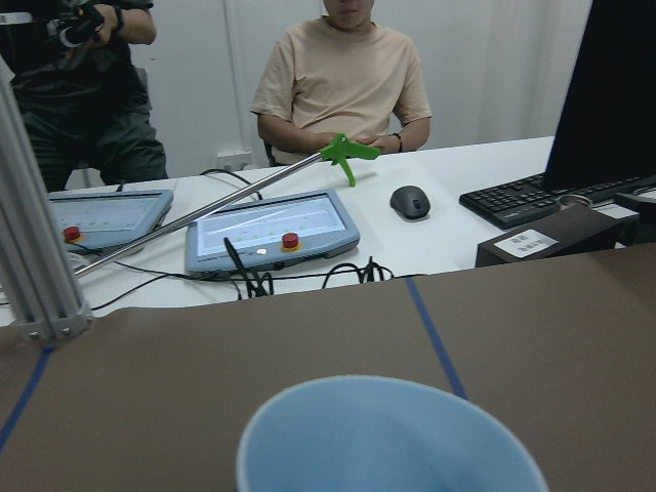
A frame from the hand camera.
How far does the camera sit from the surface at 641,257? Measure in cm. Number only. 59.3
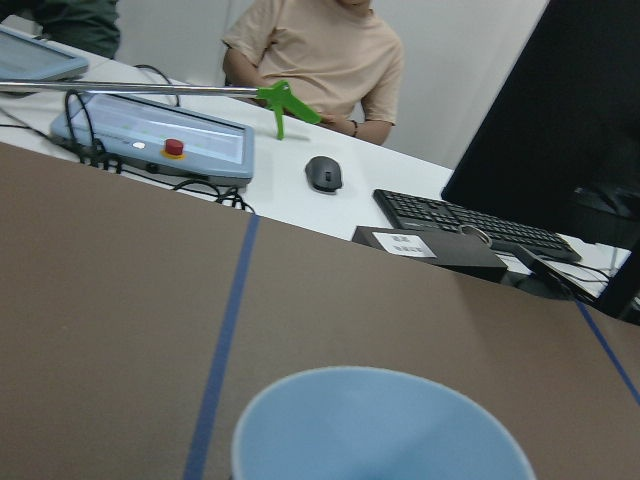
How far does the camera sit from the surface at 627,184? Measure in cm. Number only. 55.5
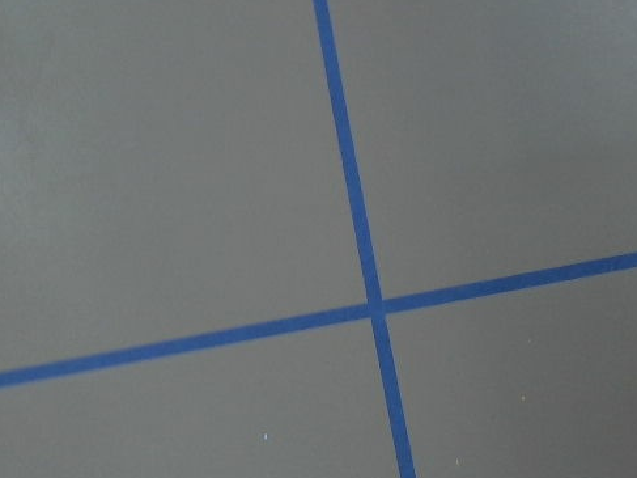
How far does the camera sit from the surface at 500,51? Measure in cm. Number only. 43.0
